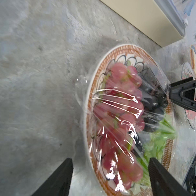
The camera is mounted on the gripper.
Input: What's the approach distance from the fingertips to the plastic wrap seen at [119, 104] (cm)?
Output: 3.7 cm
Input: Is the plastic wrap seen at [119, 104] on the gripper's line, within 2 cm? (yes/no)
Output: no
